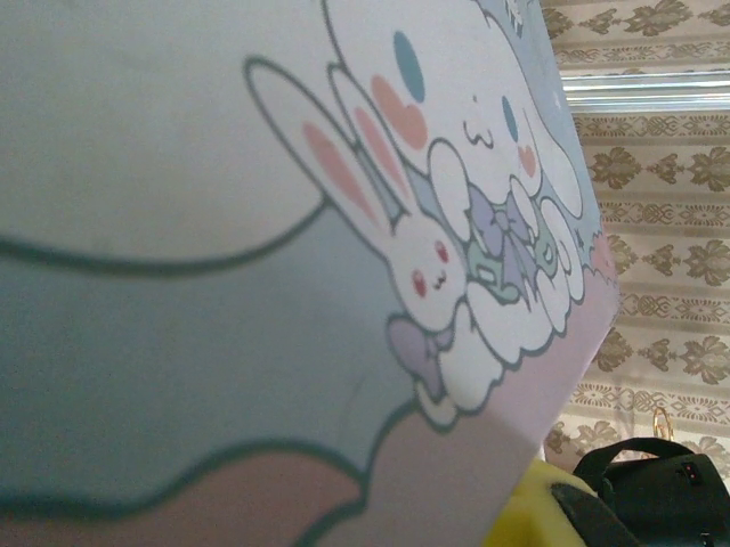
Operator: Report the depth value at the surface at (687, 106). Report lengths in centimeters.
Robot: 66.9 cm.
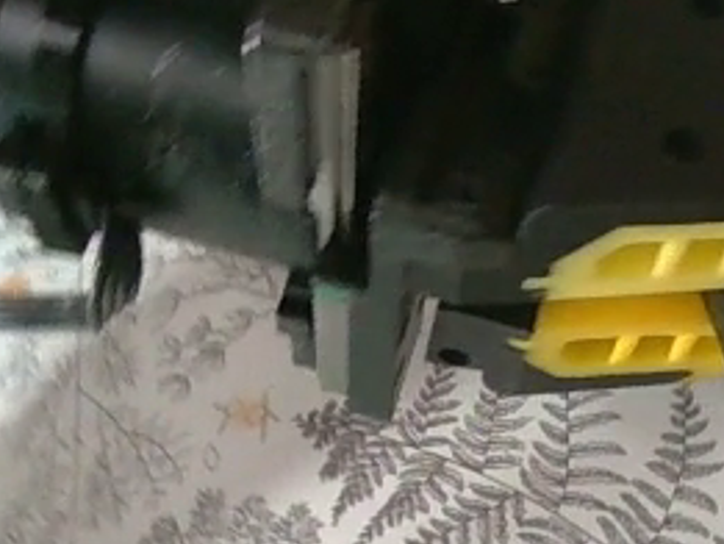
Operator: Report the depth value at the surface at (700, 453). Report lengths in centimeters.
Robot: 24.5 cm.
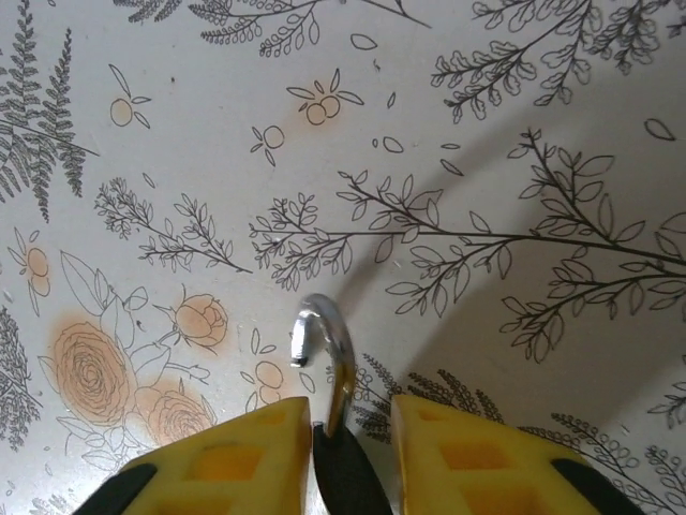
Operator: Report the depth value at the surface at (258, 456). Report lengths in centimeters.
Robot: 7.0 cm.
